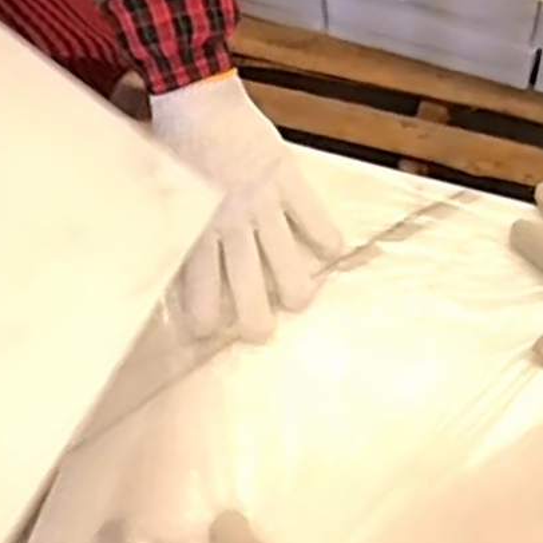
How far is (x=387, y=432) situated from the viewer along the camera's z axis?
58.5 cm

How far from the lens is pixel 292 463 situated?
577 mm

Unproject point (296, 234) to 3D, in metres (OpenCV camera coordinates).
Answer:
(0.017, -0.025, 0.606)

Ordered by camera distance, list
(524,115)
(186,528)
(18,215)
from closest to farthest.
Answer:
(18,215) < (186,528) < (524,115)

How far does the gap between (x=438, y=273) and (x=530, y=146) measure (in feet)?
2.41

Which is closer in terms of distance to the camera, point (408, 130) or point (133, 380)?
point (133, 380)

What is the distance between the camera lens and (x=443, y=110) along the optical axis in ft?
4.37

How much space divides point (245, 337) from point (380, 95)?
2.796 ft

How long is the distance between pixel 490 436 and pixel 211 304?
0.20m

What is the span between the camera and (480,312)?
1.902 feet

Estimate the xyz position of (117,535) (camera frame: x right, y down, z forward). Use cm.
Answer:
(-8.8, 15.2, 56.9)

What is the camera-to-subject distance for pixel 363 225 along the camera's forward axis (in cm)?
61.1

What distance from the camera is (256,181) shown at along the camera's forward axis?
1.993 ft

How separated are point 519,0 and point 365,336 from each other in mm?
673

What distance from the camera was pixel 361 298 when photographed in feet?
1.95

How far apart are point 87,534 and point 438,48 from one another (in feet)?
3.00

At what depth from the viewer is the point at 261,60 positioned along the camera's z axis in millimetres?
1373

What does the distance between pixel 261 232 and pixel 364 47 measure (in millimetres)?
831

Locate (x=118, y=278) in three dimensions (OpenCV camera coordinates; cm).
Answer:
(-8.1, 0.2, 49.9)

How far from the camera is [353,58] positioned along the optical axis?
1.36 meters

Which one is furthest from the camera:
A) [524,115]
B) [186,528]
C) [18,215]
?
[524,115]

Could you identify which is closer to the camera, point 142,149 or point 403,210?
point 142,149
